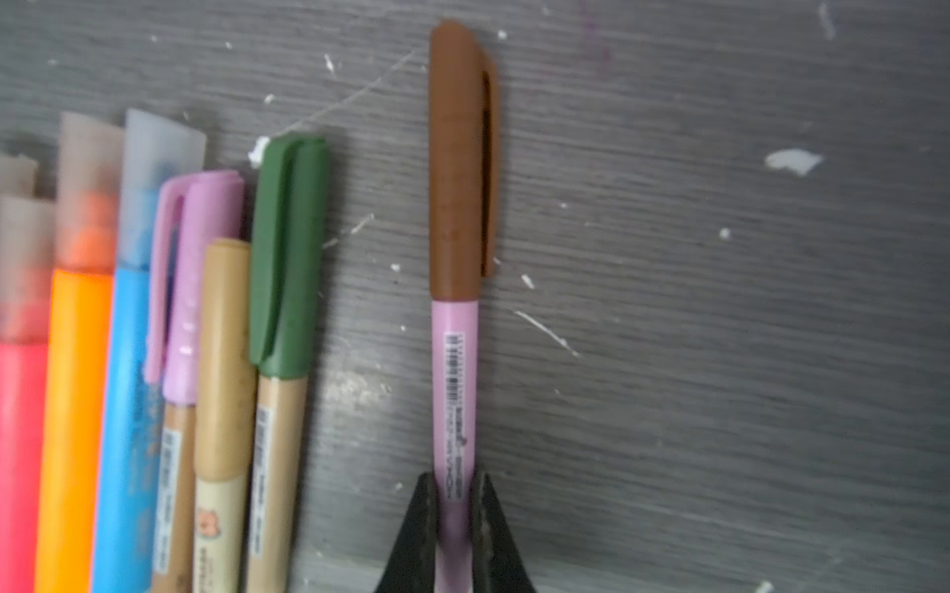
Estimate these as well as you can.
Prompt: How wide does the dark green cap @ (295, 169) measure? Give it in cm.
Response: 1.6 centimeters

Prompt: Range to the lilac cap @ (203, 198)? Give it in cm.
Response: 8.1 centimeters

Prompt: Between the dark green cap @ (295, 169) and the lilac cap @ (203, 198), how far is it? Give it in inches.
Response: 1.0 inches

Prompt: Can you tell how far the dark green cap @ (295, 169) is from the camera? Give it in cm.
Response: 7.9 centimeters

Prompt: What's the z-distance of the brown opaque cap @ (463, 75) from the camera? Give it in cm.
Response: 7.4 centimeters

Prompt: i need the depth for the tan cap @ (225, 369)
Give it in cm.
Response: 8.4 centimeters

